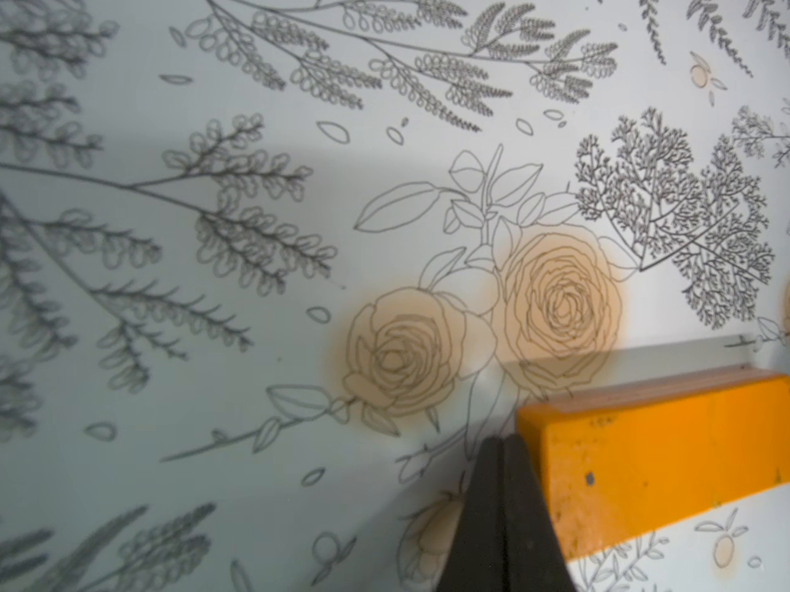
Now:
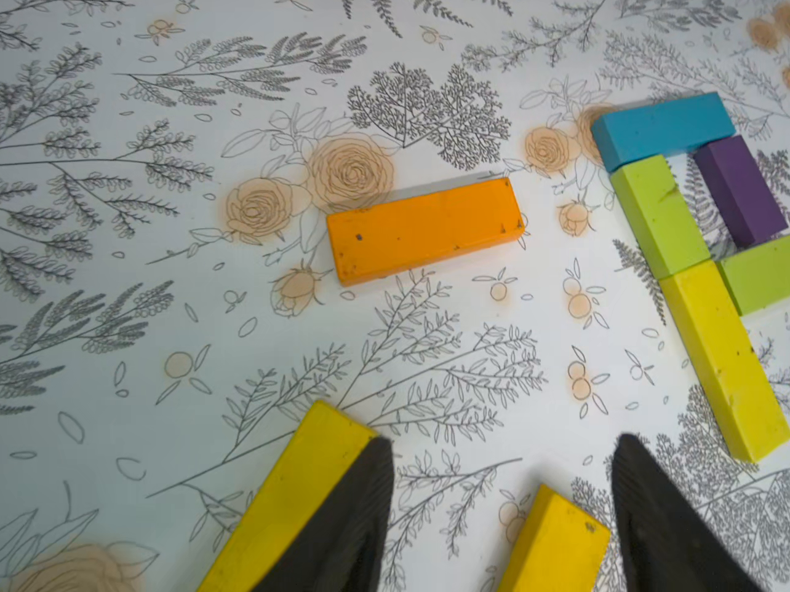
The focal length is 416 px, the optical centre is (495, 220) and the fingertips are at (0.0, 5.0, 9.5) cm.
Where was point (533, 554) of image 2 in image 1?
out of view
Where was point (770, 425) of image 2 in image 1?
out of view
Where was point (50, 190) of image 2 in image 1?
out of view
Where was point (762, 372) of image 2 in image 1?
out of view
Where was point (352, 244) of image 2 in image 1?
[578, 492]
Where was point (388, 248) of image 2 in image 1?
[628, 502]
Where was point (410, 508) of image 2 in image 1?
out of view
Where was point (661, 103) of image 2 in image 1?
out of view
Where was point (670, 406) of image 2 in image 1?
out of view
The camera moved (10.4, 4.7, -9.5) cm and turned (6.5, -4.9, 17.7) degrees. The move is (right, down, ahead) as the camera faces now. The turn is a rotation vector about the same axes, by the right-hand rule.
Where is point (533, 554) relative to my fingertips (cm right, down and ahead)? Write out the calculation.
Same point in image 1: out of view, so can't triangulate
Estimated depth ~ 16.2 cm
Right of the camera ~ 1.5 cm
Down from the camera ~ 12.2 cm
Offset = (right, down, depth) - fingertips = (1.5, 12.2, 16.2) - (0.0, 5.0, 9.5) = (1.5, 7.2, 6.7) cm
Is that point where the fingertips would close? no
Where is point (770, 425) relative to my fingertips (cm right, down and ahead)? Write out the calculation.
Same point in image 1: out of view, so can't triangulate
Estimated depth ~ 20.3 cm
Right of the camera ~ 13.4 cm
Down from the camera ~ 9.4 cm
Offset = (right, down, depth) - fingertips = (13.4, 9.4, 20.3) - (0.0, 5.0, 9.5) = (13.4, 4.4, 10.8) cm
Is that point where the fingertips would close? no
